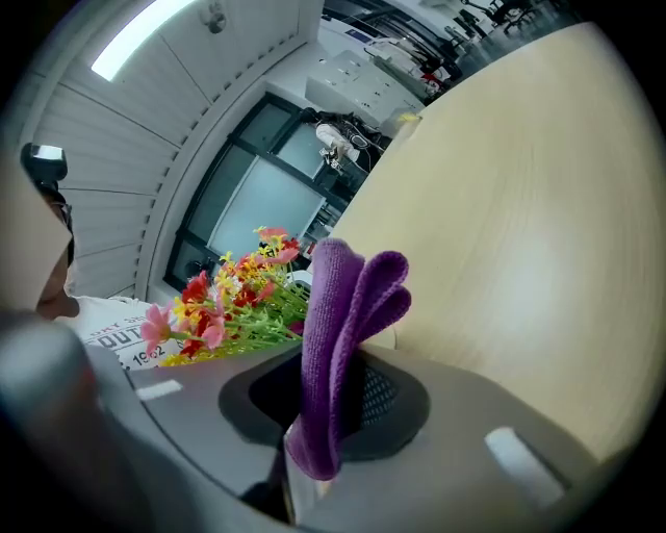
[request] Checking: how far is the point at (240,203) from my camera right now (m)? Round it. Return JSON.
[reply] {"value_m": 2.2}
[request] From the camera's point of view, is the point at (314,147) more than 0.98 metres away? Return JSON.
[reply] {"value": true}
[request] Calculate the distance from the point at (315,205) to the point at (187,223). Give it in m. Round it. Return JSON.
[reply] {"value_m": 2.2}
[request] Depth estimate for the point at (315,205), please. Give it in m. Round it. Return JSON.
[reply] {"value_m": 2.3}
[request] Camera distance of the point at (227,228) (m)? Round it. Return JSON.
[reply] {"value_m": 2.2}
